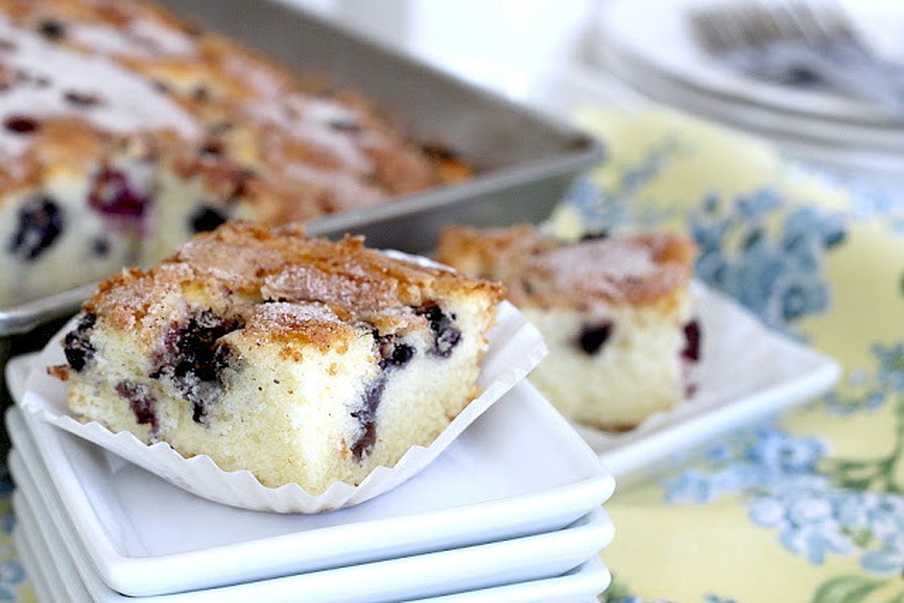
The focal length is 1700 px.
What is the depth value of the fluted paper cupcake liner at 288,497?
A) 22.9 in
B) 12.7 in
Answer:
B) 12.7 in
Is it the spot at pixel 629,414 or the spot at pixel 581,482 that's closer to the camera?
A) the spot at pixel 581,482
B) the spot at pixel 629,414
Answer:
A) the spot at pixel 581,482
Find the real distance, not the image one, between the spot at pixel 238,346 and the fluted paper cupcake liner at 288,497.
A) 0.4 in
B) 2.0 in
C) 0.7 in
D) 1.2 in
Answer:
D) 1.2 in
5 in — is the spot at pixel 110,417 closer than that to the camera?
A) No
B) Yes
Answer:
A) No
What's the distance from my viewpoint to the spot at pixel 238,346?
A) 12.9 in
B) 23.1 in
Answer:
A) 12.9 in
